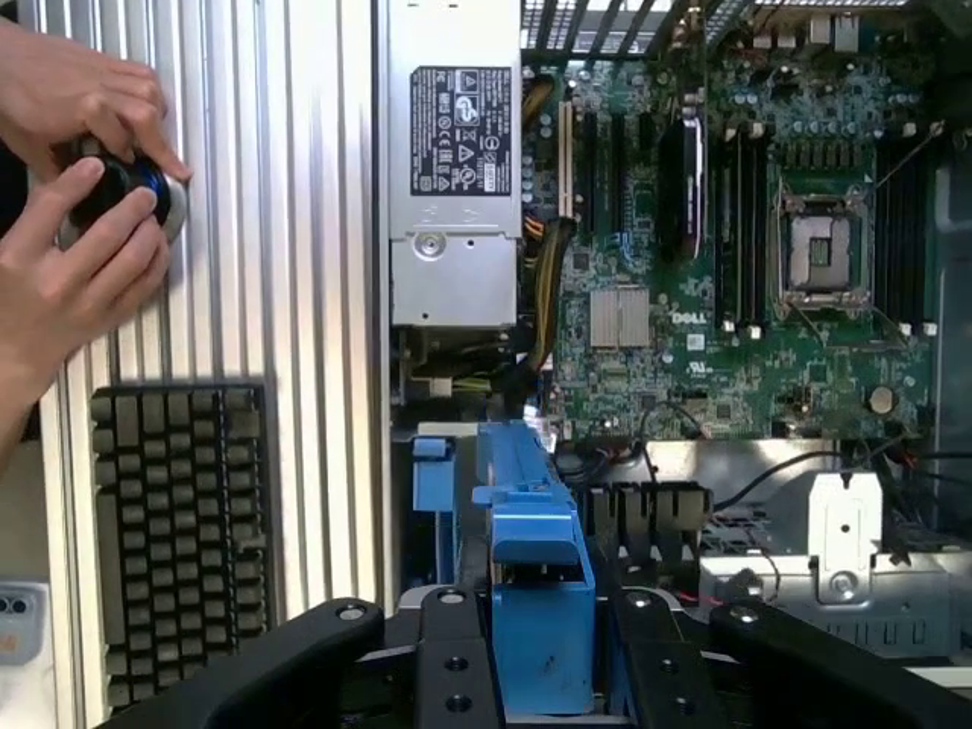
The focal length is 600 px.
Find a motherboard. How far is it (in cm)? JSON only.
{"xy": [747, 280], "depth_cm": 44.2}
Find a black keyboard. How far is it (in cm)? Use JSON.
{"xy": [179, 467], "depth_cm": 43.8}
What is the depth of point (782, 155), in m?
0.449
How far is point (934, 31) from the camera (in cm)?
43.4
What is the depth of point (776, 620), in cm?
9.7
